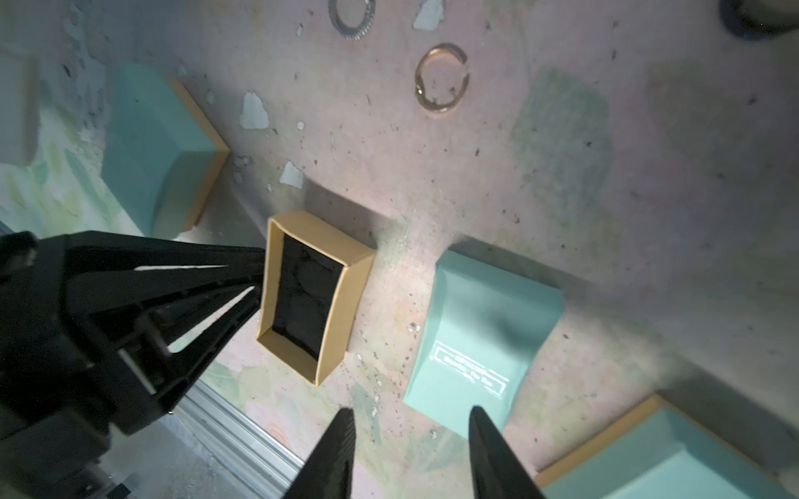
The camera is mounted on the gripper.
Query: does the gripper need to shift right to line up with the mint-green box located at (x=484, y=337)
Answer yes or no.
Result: Yes
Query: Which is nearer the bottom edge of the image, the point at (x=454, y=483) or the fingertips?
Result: The point at (x=454, y=483)
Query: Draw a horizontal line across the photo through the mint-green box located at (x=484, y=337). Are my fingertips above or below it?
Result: Below
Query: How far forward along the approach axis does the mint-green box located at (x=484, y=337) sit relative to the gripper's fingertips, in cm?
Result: 3.0 centimeters
